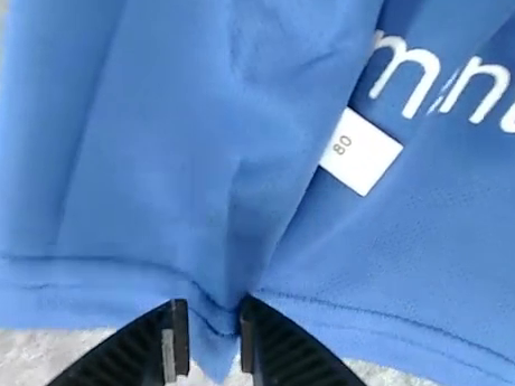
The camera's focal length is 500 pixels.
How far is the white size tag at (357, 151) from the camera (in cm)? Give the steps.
True size ≈ 1.5 cm
Edge pixels: (338, 178), (375, 126)
Apparent size = √((375 − 338)² + (178 − 126)²) = 64 px
Distance = focal length × true size ÷ apparent size = 500 × 1.5 ÷ 64 = 11.7 cm
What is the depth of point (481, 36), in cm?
12.0
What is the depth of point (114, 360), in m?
0.103
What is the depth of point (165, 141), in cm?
12.7
